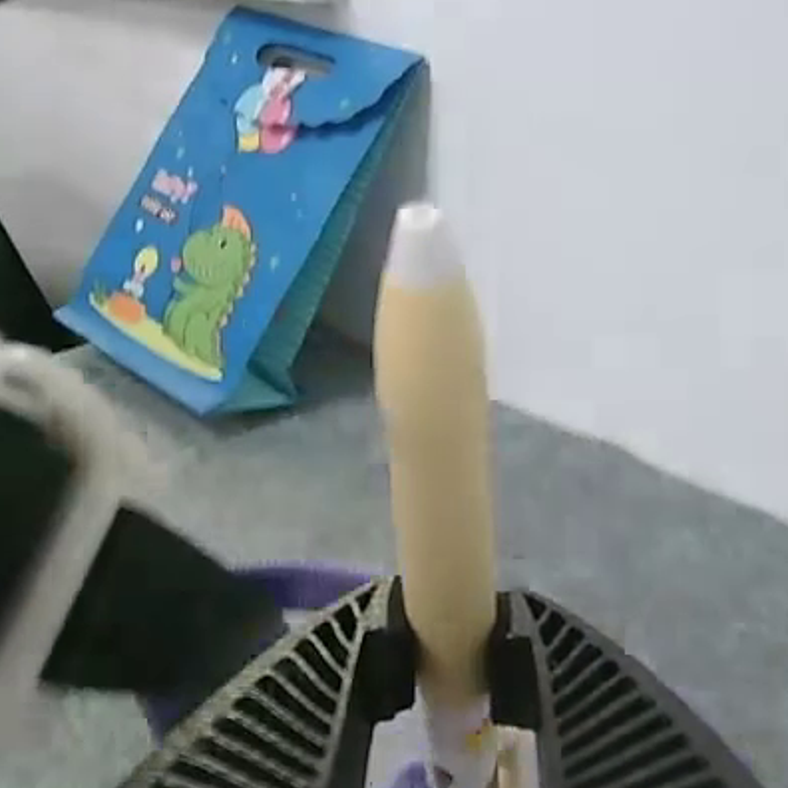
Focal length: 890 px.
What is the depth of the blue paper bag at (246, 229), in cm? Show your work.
Actual size ≈ 26.5 cm
Opposite edges: (158, 389), (354, 36)
Size in the image = sqrt((354 - 158)^2 + (389 - 36)^2) = 404 px
Distance from the camera = focal length * actual size / size in the image = 890 * 26.5 / 404 = 58.4 cm
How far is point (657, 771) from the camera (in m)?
0.088
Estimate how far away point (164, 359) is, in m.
0.596
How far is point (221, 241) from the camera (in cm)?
60.2
